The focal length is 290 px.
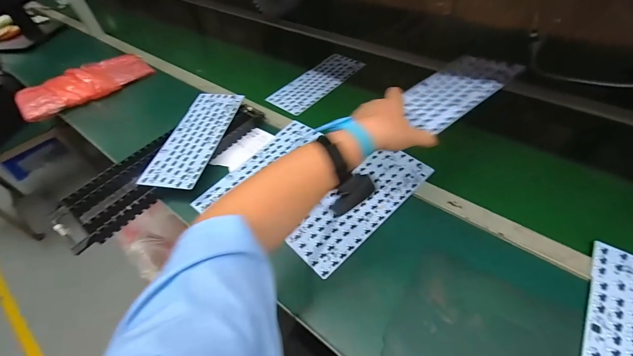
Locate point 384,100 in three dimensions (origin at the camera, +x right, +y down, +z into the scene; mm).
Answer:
(98, -111, 416)

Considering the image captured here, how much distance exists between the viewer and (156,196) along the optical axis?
57.2cm

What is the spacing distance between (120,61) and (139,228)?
0.546 meters

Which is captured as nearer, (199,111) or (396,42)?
(199,111)

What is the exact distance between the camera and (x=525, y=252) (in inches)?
17.83

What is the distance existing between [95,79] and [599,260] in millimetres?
1220

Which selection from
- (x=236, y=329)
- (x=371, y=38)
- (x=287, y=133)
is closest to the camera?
(x=236, y=329)

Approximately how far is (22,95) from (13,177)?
1.230 metres

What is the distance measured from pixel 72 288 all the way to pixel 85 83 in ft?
4.675

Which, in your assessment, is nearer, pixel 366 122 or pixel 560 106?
pixel 366 122

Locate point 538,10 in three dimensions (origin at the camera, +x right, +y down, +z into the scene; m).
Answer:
(0.649, -0.489, 0.841)

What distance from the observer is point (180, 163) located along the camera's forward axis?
59.9 centimetres

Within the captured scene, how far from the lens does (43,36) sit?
3.836 feet

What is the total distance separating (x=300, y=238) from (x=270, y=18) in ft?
3.235

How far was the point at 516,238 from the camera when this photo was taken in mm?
478

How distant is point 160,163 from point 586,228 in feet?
3.859

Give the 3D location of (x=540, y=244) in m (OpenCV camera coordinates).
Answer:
(0.364, 0.108, 0.467)

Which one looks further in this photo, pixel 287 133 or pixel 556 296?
pixel 287 133

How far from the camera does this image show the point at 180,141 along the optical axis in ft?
2.121

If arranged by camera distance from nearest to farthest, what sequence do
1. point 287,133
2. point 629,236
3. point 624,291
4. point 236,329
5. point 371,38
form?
1. point 236,329
2. point 624,291
3. point 287,133
4. point 629,236
5. point 371,38

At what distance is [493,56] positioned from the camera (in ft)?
2.774

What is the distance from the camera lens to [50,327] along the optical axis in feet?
5.008

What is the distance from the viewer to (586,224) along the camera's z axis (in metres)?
0.857
